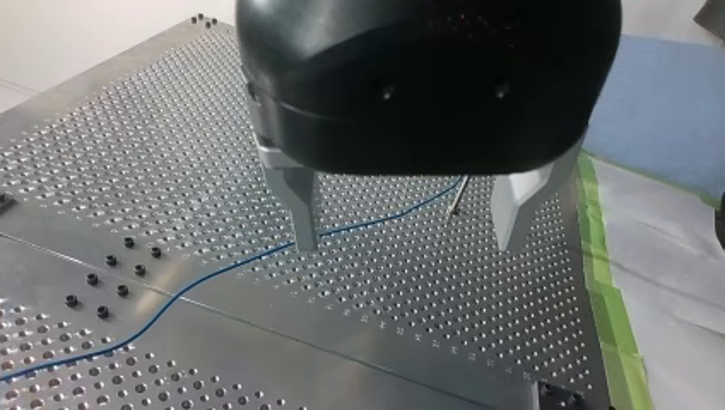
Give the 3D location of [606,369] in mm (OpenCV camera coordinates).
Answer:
(267, 167, 585)

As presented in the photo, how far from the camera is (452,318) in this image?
0.583m

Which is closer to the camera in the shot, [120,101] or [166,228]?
[166,228]

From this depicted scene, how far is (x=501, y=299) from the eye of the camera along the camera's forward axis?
632 millimetres

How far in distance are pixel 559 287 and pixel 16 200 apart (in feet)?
2.111

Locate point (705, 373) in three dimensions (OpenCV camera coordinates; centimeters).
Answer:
(40.9, 18.5, 63.1)

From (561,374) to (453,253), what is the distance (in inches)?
7.70

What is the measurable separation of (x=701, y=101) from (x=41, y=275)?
54.89 inches

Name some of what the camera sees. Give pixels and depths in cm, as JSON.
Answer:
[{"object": "slim post", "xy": [460, 195], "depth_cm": 74.5}]

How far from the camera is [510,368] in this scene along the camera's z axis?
1.800 ft

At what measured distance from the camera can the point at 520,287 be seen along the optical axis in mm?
659

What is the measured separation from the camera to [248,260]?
0.550m

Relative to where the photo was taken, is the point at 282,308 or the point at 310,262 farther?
the point at 310,262

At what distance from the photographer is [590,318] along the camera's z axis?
0.647 metres

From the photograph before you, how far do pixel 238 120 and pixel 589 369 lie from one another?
58.7 cm

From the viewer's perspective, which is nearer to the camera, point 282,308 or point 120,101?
point 282,308

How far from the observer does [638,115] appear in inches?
49.27

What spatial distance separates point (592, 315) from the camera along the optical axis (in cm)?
65.4
